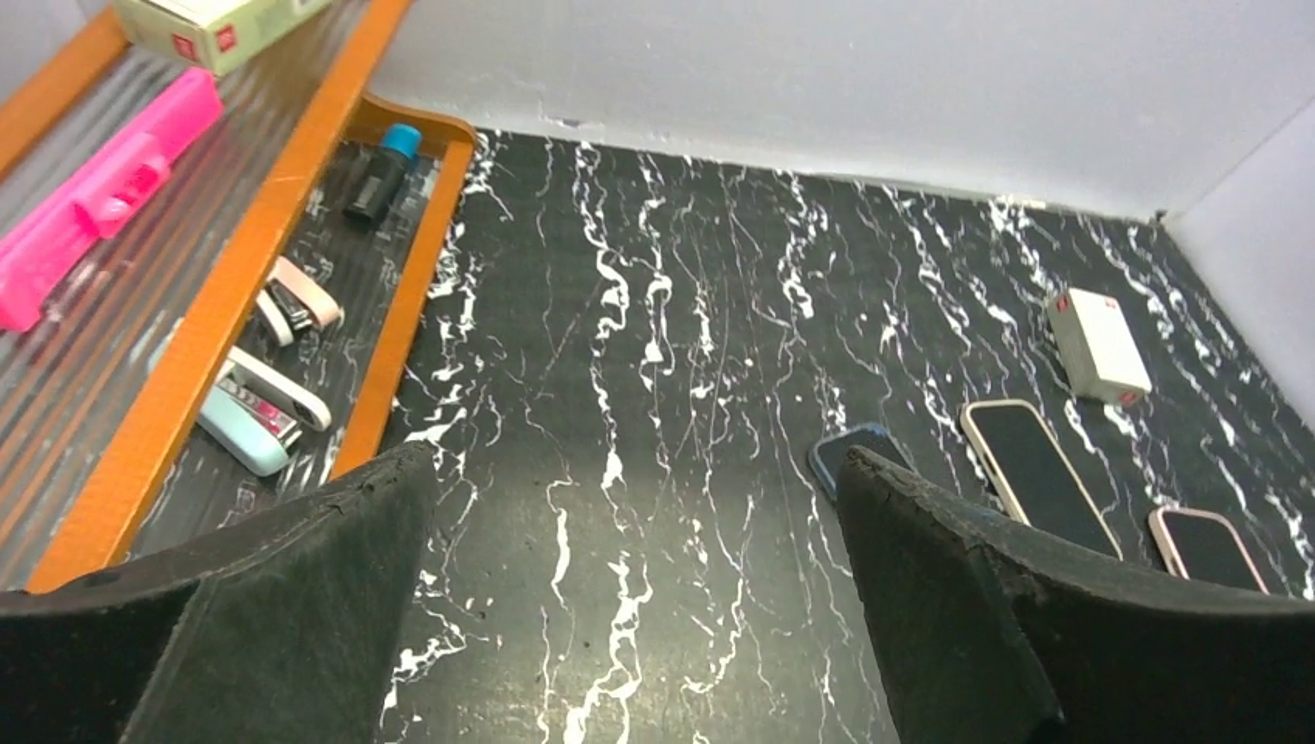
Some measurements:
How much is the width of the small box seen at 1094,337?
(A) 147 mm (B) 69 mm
B
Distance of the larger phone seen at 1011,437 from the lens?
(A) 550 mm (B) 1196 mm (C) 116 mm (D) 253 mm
A
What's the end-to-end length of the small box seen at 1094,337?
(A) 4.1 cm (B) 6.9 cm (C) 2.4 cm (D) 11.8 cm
D
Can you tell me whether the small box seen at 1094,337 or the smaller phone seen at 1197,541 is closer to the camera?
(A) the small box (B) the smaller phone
B
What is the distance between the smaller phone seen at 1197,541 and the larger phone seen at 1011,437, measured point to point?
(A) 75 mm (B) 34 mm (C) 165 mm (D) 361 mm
C
